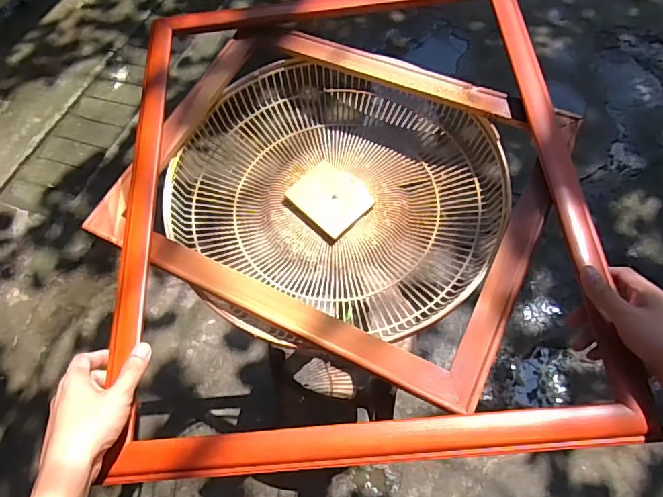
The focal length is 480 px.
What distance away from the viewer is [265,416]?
1402 mm

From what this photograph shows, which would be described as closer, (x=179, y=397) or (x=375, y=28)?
(x=179, y=397)

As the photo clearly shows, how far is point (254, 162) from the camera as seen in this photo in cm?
72.4

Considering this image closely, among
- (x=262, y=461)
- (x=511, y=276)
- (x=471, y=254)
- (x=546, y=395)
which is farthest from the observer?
(x=546, y=395)

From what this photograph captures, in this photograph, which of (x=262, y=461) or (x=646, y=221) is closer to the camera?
(x=262, y=461)

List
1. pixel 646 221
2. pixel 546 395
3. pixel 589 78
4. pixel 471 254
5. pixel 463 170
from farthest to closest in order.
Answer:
pixel 589 78 > pixel 646 221 > pixel 546 395 > pixel 463 170 > pixel 471 254

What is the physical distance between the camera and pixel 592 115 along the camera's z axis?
198.9 centimetres

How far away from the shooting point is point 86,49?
236.6cm

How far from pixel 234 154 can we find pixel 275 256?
183 millimetres

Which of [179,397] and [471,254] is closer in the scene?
[471,254]

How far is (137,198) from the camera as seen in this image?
0.587 m

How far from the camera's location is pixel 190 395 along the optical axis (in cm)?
145.9

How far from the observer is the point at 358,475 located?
1.307 m

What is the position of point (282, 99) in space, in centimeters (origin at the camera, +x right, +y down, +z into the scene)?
(-7.7, -23.3, 74.6)

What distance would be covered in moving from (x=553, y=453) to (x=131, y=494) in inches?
45.89

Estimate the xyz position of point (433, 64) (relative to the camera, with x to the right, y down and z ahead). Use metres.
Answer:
(0.469, -0.848, 2.209)

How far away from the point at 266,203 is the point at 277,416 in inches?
33.96

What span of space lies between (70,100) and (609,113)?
2338mm

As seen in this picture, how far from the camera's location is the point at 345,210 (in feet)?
2.135

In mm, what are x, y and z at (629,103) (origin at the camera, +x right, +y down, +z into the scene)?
(1233, -599, 1995)

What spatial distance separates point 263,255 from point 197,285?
11.9 cm

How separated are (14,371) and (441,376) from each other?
156.9 centimetres

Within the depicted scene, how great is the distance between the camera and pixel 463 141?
2.265 ft
